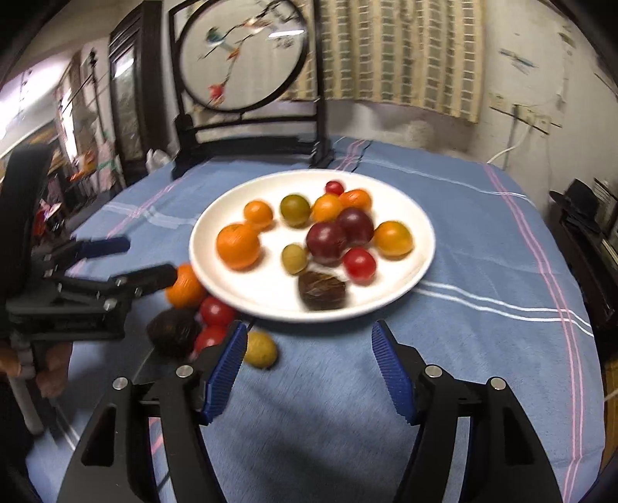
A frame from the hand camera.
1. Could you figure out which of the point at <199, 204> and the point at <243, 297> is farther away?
The point at <199, 204>
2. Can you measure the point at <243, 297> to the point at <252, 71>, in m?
1.081 m
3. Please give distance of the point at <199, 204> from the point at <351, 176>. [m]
0.242 m
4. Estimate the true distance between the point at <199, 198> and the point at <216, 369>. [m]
0.363 m
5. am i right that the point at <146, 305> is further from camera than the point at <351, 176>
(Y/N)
N
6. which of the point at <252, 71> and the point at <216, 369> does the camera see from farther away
The point at <252, 71>
